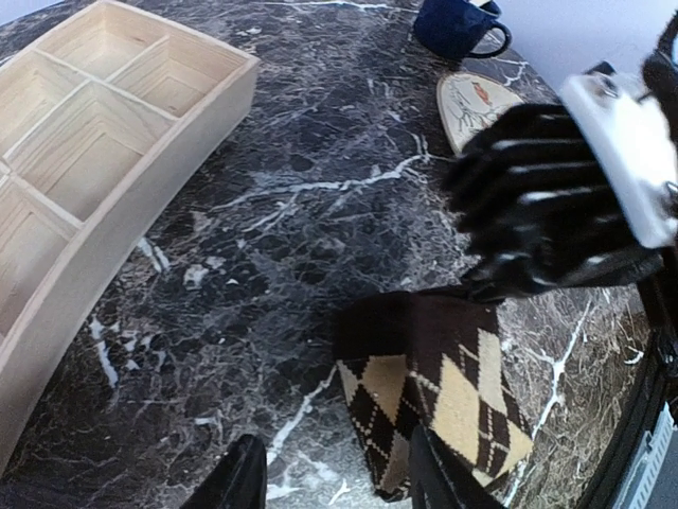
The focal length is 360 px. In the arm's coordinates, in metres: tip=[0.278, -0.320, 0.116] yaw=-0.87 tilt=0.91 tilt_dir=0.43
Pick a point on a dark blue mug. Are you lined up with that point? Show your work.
Dark blue mug: pixel (459, 27)
Spot straight below the gripper: (274, 432)
Offset right in the image ≈ 0.175 m
Offset up in the image ≈ 0.397 m
Image right, in the arm's axes = (cos(yaw), sin(yaw)) = (cos(-0.87), sin(-0.87)) = (0.645, -0.764)
Image up, in the arm's axes = (-sin(yaw), cos(yaw)) = (0.764, 0.645)
Move = offset right × image right + offset up × image up = 0.175 × (0.645, -0.764) + 0.397 × (0.764, 0.645) = (0.416, 0.122) m
New position = tip + move = (0.278, -0.320) + (0.416, 0.122) = (0.694, -0.198) m
Length of the move = √(0.416² + 0.122²) = 0.434 m
Lined up (within 0.02 m)? 0.434 ≥ 0.02, so no
